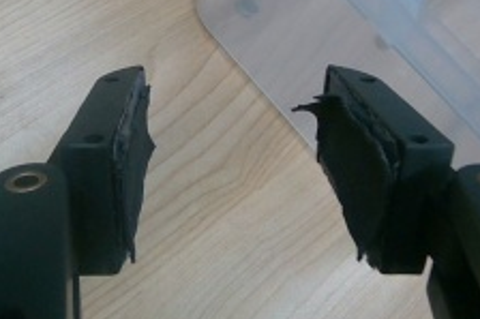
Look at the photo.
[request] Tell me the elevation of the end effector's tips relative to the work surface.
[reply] 4.3 inches
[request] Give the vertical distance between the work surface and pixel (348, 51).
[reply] 2.6 inches
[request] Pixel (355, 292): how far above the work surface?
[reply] 0.0 inches
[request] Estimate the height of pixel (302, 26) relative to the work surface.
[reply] 2.2 inches
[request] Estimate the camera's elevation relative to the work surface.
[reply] 8.1 inches
